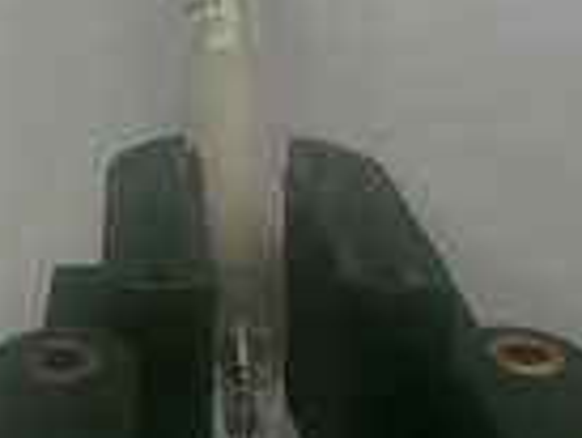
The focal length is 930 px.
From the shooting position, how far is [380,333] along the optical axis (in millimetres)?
79

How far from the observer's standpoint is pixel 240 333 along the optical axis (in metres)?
0.09

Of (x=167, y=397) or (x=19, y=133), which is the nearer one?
(x=167, y=397)

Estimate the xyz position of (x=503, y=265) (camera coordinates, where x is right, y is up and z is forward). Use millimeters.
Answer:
(29, -7, 133)

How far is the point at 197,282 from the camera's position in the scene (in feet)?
0.26

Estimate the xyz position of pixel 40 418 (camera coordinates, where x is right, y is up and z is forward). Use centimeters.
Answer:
(-1.8, -1.5, 6.6)

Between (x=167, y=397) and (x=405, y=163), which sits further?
(x=405, y=163)

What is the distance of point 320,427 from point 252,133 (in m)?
0.04

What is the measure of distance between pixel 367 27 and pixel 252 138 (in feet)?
0.19

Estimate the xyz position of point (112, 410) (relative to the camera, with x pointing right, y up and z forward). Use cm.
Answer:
(-1.3, -1.4, 6.7)

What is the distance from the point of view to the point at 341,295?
79mm

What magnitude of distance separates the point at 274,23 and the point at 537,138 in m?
0.05

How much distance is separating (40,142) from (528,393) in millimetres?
97

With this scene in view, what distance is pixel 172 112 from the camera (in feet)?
0.49

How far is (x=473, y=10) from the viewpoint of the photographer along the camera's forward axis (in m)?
0.16

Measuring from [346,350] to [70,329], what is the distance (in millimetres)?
23

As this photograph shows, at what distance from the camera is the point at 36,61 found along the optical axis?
0.15 m

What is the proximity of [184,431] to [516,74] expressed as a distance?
0.09 metres

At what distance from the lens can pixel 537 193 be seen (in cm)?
14.0

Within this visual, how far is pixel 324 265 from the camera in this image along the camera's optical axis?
8.4 cm
